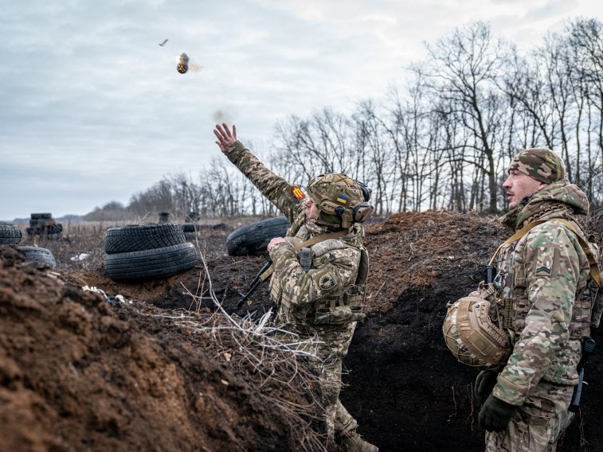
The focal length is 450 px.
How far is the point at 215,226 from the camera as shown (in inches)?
989

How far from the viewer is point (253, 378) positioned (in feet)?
7.02

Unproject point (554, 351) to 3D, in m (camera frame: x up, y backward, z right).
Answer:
(-0.70, -2.49, 1.41)

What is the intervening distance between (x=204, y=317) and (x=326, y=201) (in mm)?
1392

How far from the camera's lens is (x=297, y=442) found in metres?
2.00

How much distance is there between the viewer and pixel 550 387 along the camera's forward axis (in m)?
2.69

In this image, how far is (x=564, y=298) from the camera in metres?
2.49

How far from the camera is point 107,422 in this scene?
4.38 ft

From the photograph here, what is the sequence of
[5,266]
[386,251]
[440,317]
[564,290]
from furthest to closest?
[386,251] > [440,317] > [564,290] > [5,266]

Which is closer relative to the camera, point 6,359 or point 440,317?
point 6,359

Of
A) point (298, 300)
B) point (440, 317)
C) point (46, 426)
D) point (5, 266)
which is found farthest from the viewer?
point (440, 317)

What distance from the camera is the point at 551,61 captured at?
97.3 feet

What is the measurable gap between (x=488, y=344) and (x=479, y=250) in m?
4.47

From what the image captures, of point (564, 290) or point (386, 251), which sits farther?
point (386, 251)

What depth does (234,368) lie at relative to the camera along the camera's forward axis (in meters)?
2.11

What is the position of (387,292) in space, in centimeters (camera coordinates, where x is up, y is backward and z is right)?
(-96, -647, 124)

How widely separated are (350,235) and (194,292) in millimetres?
4724

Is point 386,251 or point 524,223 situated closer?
point 524,223

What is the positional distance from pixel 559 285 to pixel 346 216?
1.55 meters

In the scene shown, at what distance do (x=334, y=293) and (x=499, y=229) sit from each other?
5168 millimetres

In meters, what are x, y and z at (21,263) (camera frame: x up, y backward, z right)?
(-0.16, -1.87, -1.15)

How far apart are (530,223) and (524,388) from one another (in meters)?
0.99

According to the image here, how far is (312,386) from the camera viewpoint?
2410 mm
